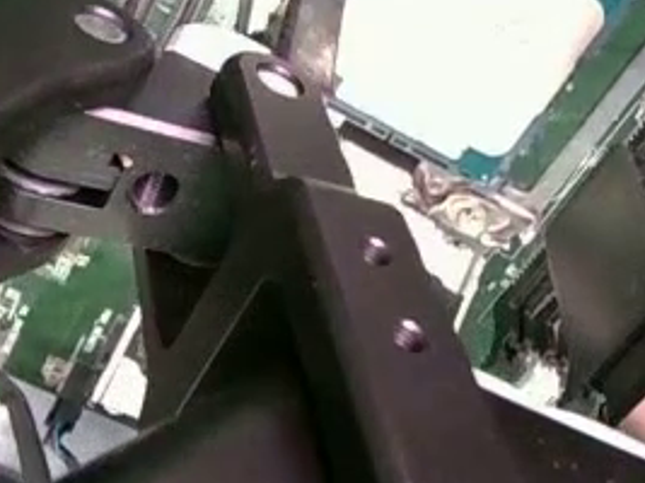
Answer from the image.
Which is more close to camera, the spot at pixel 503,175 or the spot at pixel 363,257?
the spot at pixel 363,257
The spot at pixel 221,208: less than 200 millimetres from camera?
yes
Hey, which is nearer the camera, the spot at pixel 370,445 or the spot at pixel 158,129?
the spot at pixel 370,445
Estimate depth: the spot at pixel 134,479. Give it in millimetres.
67 millimetres
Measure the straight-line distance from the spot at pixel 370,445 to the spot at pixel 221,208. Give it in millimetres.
47 millimetres
